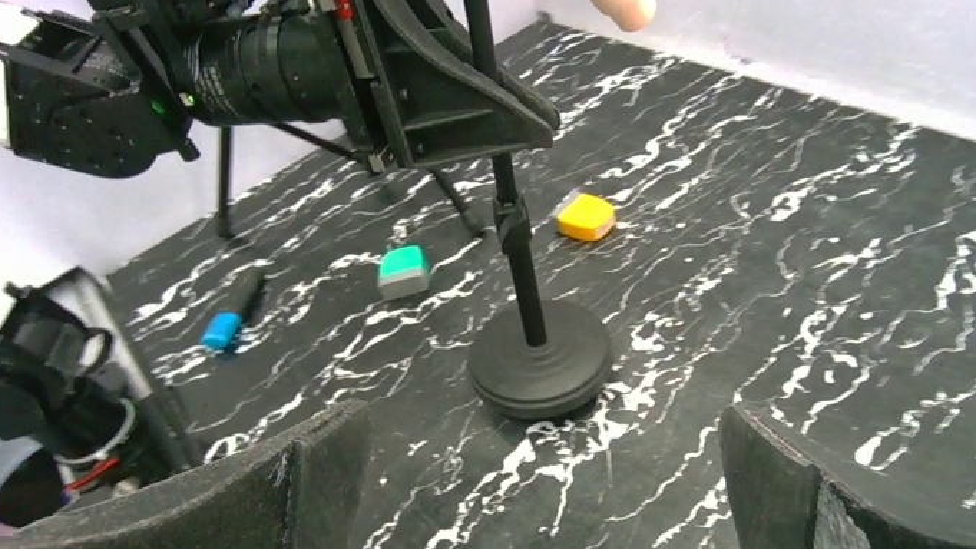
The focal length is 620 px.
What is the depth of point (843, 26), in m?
0.646
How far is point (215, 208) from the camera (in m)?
0.776
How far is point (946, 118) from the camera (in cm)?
61.1
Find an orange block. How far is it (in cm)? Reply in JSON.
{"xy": [586, 215], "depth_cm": 59.2}
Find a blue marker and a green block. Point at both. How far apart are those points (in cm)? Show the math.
Blue marker: at (232, 318), depth ≈ 60.0 cm
Green block: at (403, 271), depth ≈ 58.3 cm
Gap across the image ≈ 17.7 cm
Depth gap = 60.0 - 58.3 = 1.7 cm
Straight-line distance = √(gap across the image² + depth gap²) = √(17.7² + 1.7²) = 17.8 cm
